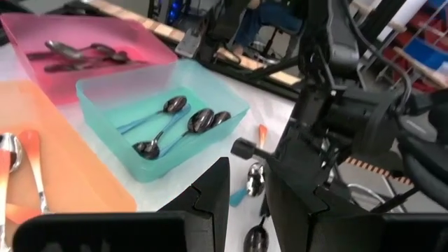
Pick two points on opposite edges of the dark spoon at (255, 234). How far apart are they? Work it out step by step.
True size: about 2.9 cm
Edge pixels: (246, 234), (267, 234)
Apparent size = 267 - 246 = 21 px
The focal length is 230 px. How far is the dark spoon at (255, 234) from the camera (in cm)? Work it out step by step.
Depth = focal length * true size / apparent size = 230 * 2.9 / 21 = 31.8 cm
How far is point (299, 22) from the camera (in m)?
1.993
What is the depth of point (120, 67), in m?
0.397
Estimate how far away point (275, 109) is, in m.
0.616
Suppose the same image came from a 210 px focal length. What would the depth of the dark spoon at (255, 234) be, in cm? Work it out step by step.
Depth = focal length * true size / apparent size = 210 * 2.9 / 21 = 29.0 cm
